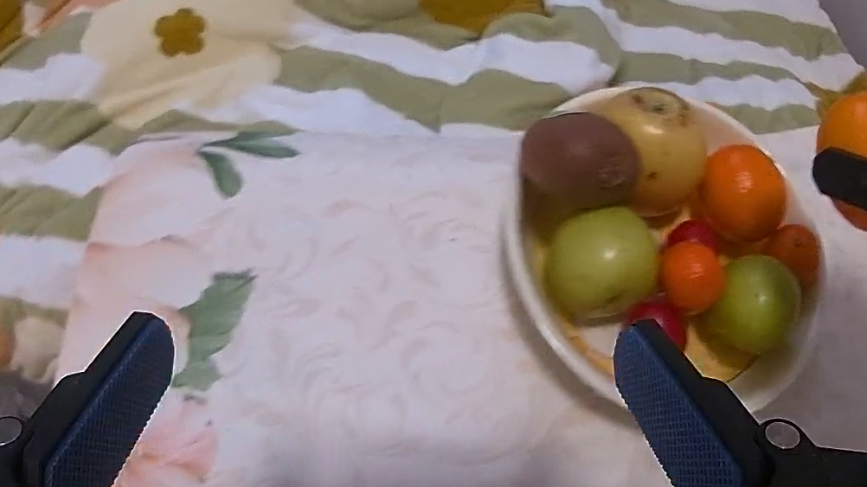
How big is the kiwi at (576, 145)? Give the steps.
Real size ≈ 4.3 cm
Edges: (572, 112), (586, 208)
Size in pixels = √((586 - 572)² + (208 - 112)²) = 97 px
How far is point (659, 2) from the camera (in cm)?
72.0
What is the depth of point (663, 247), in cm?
26.1
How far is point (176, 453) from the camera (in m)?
0.212
